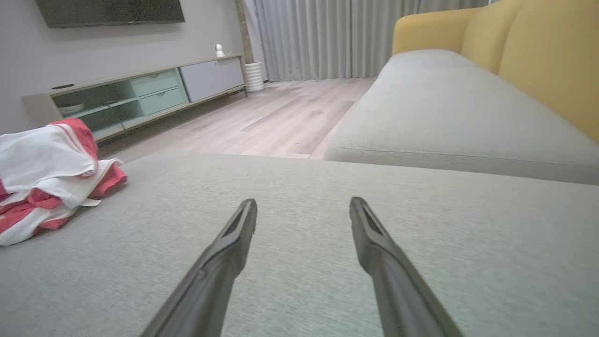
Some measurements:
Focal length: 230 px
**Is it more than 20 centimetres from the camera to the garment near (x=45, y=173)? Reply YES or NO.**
YES

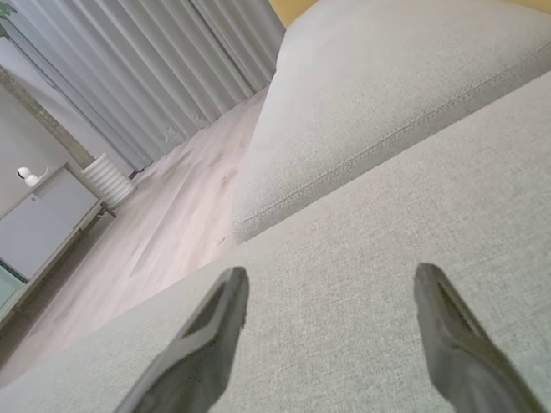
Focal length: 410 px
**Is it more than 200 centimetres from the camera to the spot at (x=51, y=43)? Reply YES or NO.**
YES

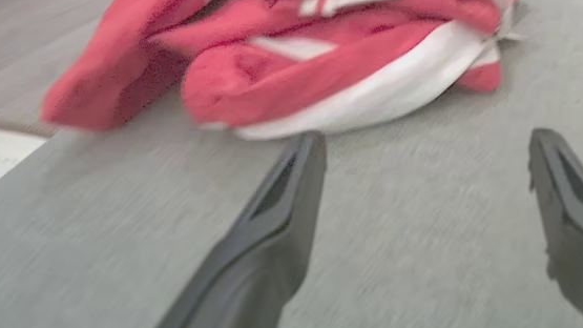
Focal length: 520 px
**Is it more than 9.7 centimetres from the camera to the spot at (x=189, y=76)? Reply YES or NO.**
YES

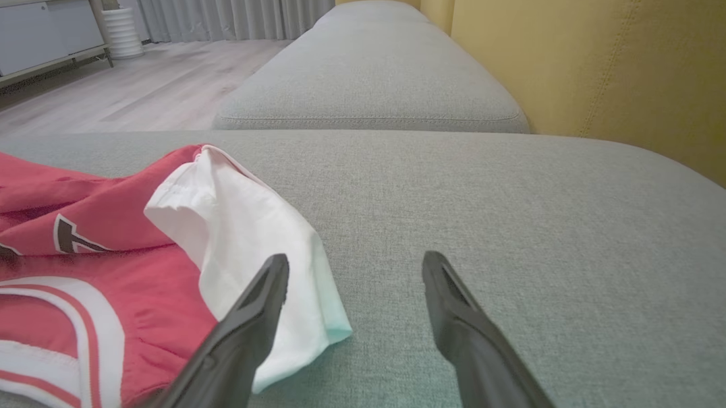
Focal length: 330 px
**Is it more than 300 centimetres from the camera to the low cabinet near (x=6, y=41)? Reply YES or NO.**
NO

